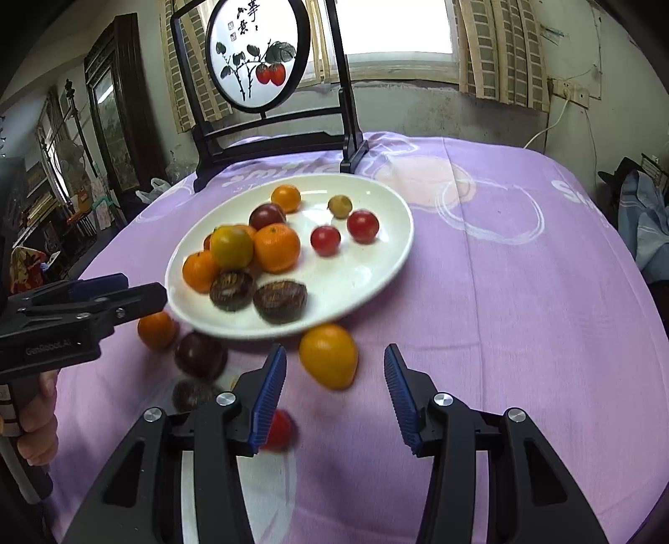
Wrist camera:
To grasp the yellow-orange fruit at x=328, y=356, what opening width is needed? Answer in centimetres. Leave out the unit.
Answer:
4.2
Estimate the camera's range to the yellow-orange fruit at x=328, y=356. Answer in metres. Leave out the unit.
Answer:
0.147
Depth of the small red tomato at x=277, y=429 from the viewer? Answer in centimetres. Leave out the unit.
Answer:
12.8
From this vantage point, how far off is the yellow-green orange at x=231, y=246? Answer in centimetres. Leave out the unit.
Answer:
20.0
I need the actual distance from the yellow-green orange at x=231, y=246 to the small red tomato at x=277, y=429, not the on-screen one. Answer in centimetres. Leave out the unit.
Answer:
14.5
